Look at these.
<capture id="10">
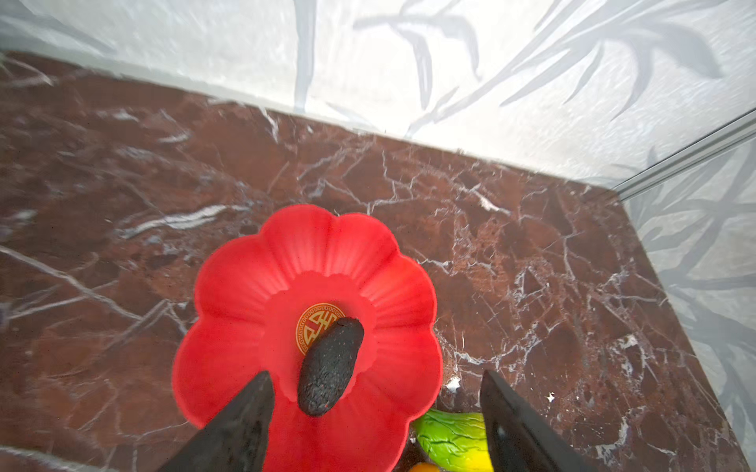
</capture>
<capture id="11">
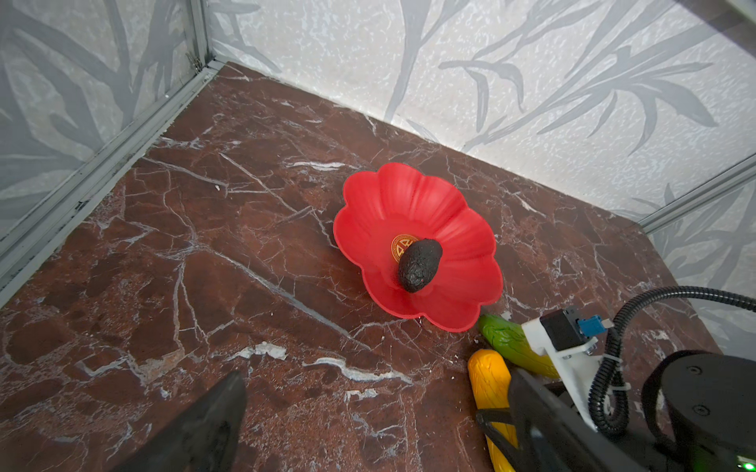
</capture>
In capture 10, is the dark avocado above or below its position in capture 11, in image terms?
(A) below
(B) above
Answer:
A
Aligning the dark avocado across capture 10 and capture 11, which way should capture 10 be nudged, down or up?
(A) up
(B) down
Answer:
A
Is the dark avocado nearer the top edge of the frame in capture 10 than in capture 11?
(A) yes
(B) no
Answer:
B
